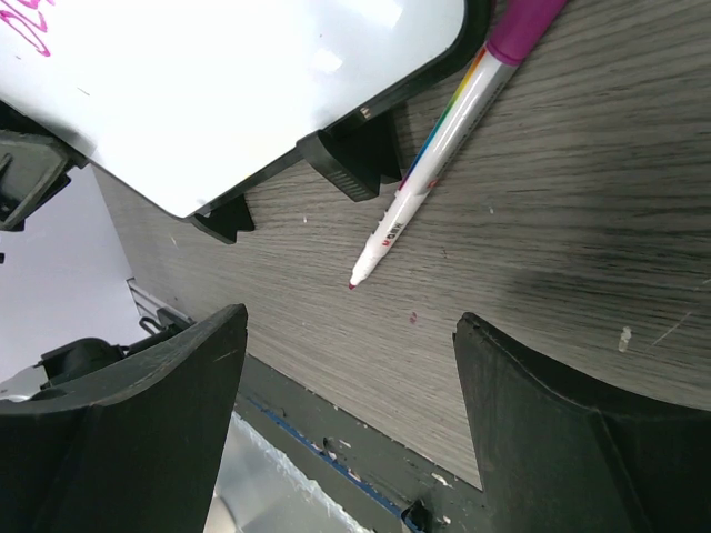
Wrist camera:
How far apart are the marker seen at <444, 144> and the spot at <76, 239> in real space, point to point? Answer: ~75.9 cm
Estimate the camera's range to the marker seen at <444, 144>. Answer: ~13.6 cm
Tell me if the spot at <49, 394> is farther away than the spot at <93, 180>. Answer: no
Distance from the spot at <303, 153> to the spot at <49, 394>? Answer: ~9.9 cm
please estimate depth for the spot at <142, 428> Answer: ~7.9 cm
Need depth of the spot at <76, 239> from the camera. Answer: ~71.3 cm
